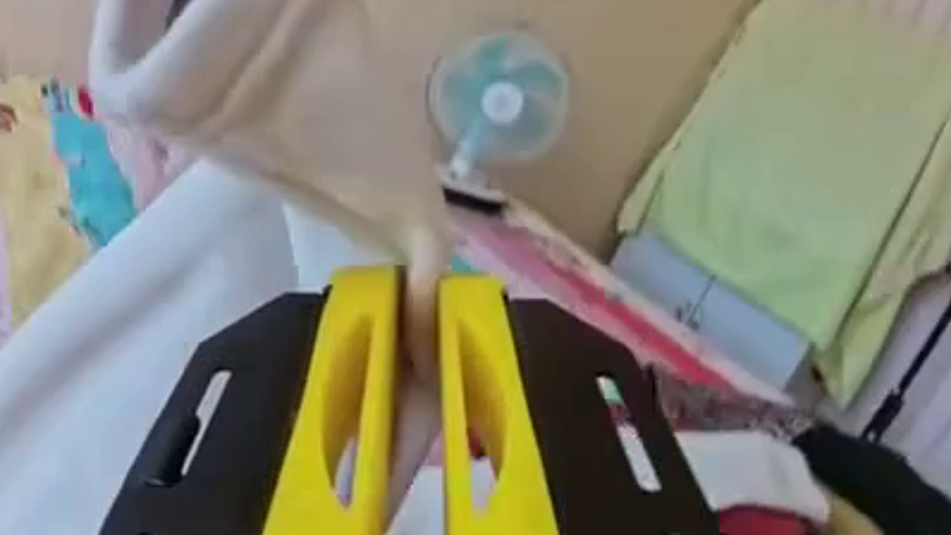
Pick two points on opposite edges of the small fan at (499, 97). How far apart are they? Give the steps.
Actual size ≈ 31.6 cm
Endpoints: (487, 35), (513, 166)
Apparent size = √((513 - 487)² + (166 - 35)²) = 134 px
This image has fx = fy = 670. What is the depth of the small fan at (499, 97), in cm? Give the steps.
Distance from the camera = focal length · actual size / apparent size = 670 · 31.6 / 134 = 158.0 cm
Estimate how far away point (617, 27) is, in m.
1.95
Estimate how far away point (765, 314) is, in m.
1.94
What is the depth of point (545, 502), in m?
0.08
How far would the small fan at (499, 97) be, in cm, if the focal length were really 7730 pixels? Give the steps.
Distance from the camera = focal length · actual size / apparent size = 7730 · 31.6 / 134 = 1822.9 cm
